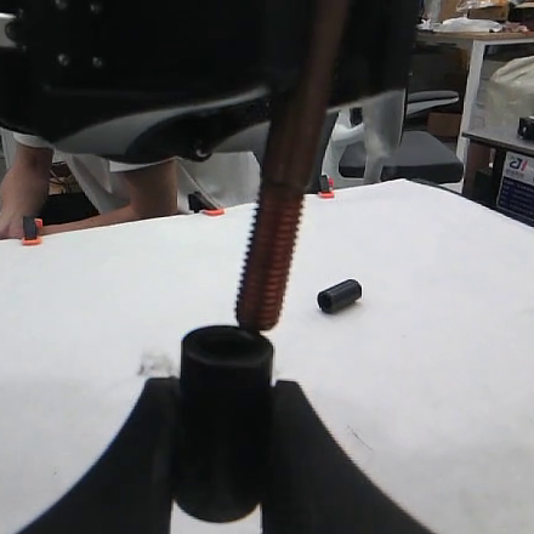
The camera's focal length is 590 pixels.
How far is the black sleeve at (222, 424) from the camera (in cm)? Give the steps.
Physical span ≈ 3.5 cm
Endpoints: (216, 522), (230, 325)
Apparent span = √((230 − 216)² + (522 − 325)²) = 197 px
Distance = focal length × physical span / apparent span = 590 × 3.5 / 197 = 10.5 cm
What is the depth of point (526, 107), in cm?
290.3
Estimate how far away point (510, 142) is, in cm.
69.5
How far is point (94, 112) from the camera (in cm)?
12.5
